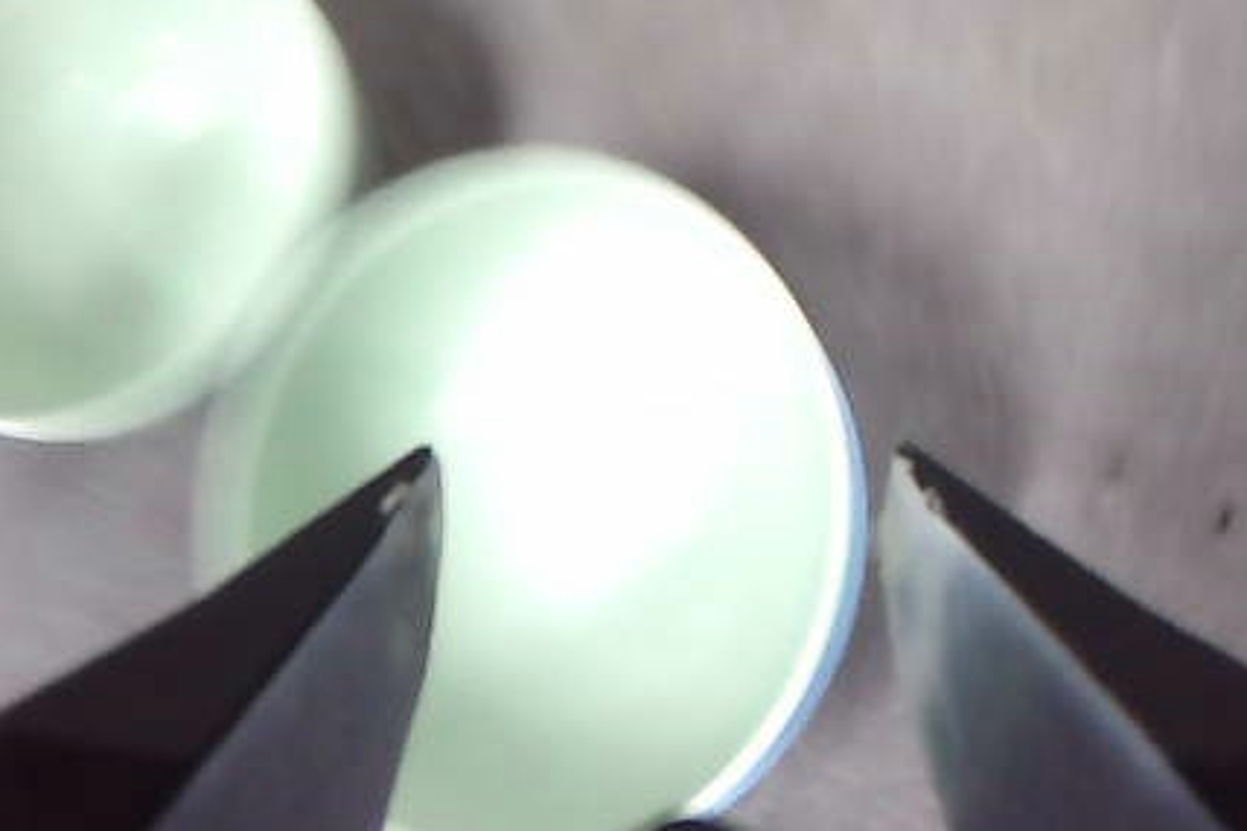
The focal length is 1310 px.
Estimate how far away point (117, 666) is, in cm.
8.7
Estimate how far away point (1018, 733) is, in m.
0.097
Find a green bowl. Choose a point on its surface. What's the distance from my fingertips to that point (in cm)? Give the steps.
Where the fingertips would meet: pixel (665, 479), depth: about 13.4 cm
Green bowl: pixel (543, 316), depth: about 31.3 cm
Ahead = object depth - fingertip depth = 31.3 - 13.4 = 17.9 cm
Right of the fingertips: about -2.9 cm
Down from the fingertips: about -0.4 cm
Straight-line distance = sqrt(ahead^2 + right^2 + down^2) = sqrt(17.9^2 + (-2.9)^2 + (-0.4)^2) = 18.1 cm
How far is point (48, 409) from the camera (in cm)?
30.7
